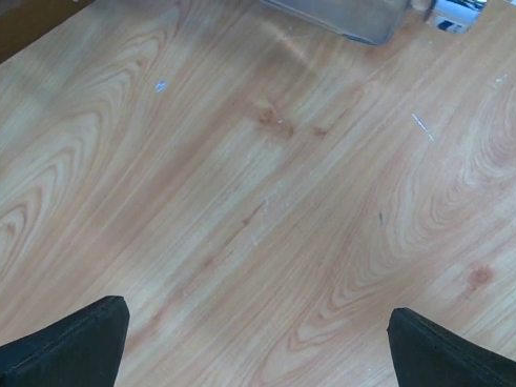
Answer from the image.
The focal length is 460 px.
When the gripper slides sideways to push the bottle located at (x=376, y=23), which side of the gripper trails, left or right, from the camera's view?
left
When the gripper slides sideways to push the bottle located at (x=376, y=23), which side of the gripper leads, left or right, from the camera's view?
right
